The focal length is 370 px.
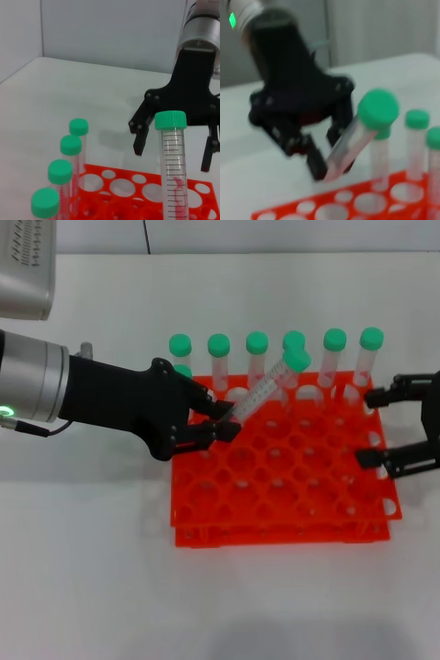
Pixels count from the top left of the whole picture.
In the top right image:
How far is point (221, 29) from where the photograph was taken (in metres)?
1.92

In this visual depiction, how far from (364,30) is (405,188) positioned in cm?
117.8

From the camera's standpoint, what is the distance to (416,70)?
2.639 feet

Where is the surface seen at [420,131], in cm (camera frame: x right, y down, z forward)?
(8.0, 1.9, 33.4)

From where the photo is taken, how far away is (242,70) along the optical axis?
79.79 inches

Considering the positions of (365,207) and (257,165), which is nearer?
(365,207)

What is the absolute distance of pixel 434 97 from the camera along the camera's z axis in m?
0.68

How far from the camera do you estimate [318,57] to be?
204.0cm

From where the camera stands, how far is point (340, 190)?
0.34m

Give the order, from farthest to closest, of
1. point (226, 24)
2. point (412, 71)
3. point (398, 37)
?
point (226, 24) → point (398, 37) → point (412, 71)

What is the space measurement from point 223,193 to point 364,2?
1.12 m

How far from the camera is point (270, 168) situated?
0.51 meters

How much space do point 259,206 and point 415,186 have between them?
190 millimetres

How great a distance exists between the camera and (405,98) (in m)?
0.68

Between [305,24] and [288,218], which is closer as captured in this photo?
[288,218]

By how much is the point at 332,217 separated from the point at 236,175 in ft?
0.60

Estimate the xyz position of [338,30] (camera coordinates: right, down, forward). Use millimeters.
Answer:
(39, -386, 1808)

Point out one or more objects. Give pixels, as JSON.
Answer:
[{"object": "tube", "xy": [358, 133]}]
